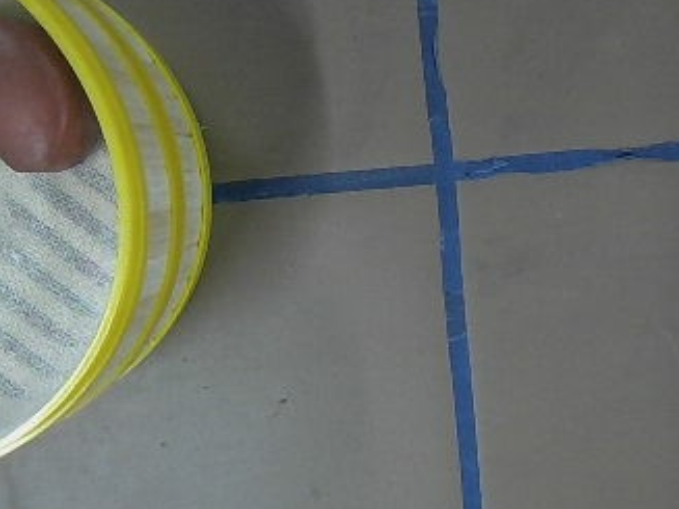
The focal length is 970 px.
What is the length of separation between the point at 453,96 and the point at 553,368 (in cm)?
14.7

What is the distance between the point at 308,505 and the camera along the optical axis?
1.677 ft

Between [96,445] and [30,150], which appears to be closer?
[30,150]

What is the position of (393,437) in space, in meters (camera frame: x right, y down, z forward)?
(0.028, 0.096, 0.502)

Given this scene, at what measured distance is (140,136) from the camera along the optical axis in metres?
0.396

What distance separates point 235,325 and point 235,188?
70 mm

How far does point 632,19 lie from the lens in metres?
0.467

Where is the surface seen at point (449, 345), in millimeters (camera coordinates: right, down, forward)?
(56, 47, 494)

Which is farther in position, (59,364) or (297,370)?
(297,370)

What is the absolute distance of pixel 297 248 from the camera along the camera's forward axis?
0.497 meters

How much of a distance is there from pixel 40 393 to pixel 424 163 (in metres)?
0.207

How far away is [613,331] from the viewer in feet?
1.583

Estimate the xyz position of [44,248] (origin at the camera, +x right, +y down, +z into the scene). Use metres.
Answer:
(-0.121, -0.002, 0.422)

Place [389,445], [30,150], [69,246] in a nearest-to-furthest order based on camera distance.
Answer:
[30,150] < [69,246] < [389,445]

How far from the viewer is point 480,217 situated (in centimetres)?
48.5

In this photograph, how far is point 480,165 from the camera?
0.482 meters

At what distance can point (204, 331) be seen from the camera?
1.664ft

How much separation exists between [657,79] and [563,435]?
0.612ft

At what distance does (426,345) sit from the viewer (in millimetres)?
495

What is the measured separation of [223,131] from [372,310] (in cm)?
11.5

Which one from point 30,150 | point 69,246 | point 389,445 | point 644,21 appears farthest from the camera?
point 389,445

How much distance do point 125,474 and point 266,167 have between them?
0.178 m

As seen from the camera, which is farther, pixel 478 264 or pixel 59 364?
pixel 478 264
